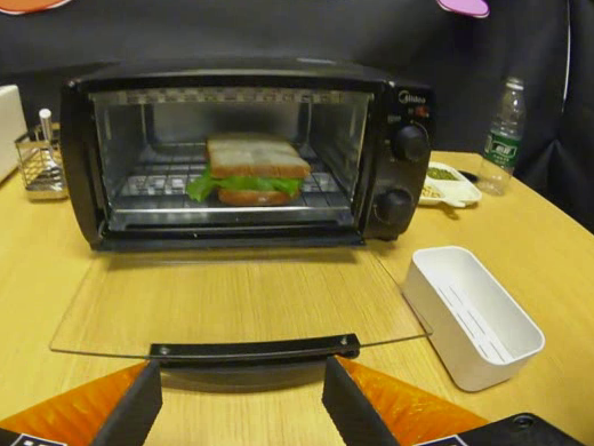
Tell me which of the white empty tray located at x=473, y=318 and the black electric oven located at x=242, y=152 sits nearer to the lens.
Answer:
Closer: the white empty tray
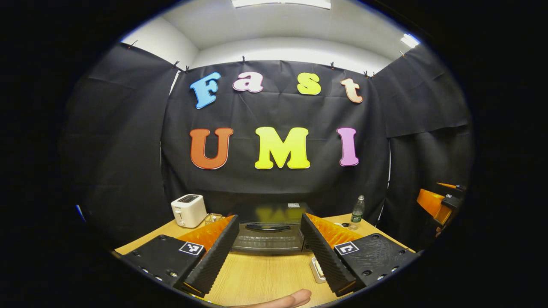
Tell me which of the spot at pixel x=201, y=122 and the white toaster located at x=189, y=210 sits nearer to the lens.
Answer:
Closer: the white toaster located at x=189, y=210
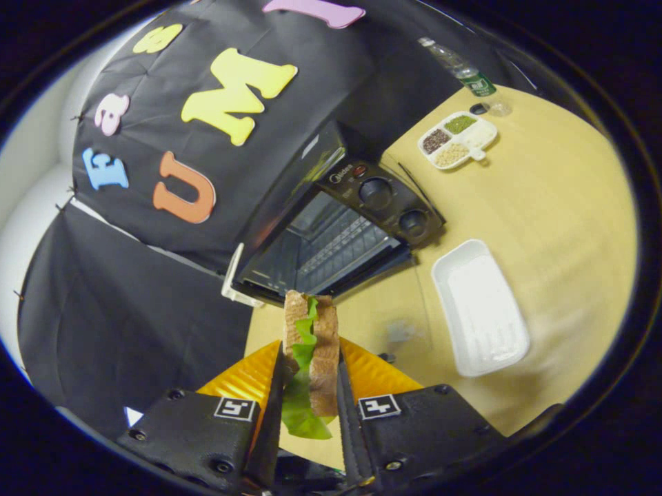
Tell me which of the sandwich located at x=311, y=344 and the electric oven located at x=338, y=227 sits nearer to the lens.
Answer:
Closer: the sandwich
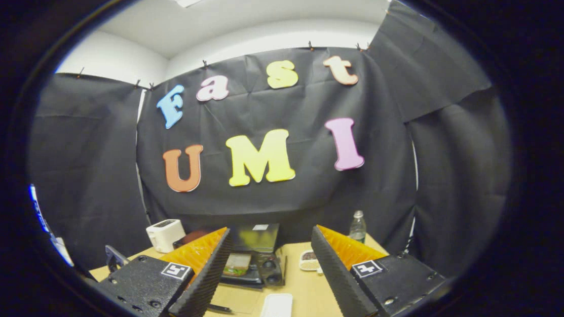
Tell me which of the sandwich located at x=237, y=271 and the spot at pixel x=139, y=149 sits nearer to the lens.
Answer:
Closer: the sandwich located at x=237, y=271
